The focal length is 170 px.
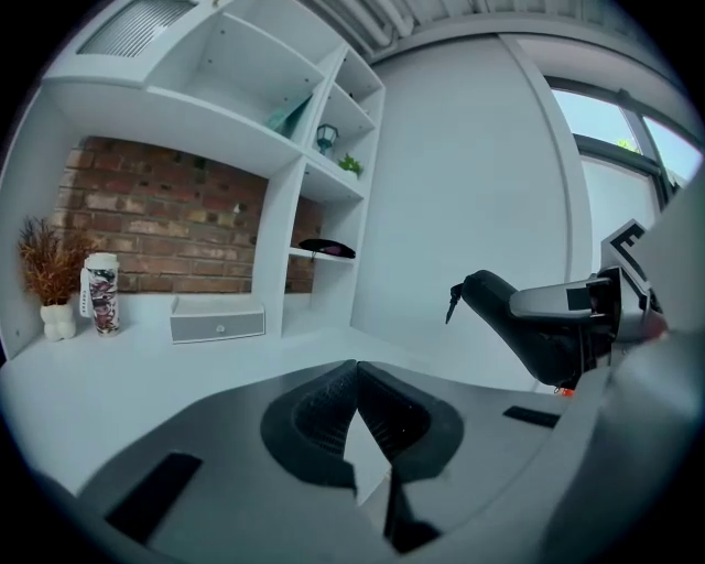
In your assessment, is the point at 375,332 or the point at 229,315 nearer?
the point at 229,315

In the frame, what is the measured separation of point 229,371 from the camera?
263 millimetres

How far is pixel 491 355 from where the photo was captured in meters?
0.468

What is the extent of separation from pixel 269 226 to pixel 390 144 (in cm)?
75.4

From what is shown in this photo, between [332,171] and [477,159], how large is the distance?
59.3cm

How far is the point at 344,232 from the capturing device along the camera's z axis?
62.4cm

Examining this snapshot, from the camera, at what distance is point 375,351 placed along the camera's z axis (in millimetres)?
477

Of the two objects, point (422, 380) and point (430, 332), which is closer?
point (422, 380)

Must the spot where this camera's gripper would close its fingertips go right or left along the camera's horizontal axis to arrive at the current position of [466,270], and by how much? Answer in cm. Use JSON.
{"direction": "right", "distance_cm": 40.2}

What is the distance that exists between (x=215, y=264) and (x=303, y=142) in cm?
49.2

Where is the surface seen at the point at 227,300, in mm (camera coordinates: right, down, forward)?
(-403, 64, 453)

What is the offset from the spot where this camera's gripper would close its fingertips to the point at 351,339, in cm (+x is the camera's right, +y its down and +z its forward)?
(-1.5, 14.3, 41.9)

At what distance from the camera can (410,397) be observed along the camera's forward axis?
61 mm

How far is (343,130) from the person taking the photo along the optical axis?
582 millimetres

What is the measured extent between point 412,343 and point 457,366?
20.2 cm

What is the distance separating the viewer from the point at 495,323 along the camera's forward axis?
14.8 cm

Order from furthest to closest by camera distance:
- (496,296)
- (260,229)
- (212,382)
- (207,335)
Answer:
1. (260,229)
2. (207,335)
3. (212,382)
4. (496,296)

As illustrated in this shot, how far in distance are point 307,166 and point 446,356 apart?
2.608 ft

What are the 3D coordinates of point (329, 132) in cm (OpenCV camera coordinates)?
(-8.2, -50.0, 45.1)

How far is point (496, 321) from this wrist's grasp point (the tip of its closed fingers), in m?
0.152

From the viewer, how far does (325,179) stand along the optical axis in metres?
0.460

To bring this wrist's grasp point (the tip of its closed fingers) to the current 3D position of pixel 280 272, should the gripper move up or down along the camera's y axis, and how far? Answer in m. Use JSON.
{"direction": "up", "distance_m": 0.072}

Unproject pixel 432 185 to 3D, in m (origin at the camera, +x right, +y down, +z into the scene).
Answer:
(0.330, -0.400, 0.610)

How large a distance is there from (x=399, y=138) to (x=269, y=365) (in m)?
1.081

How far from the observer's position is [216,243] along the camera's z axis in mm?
480

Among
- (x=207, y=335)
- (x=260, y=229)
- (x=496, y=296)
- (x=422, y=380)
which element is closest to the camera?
(x=422, y=380)

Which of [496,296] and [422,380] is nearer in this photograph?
[422,380]
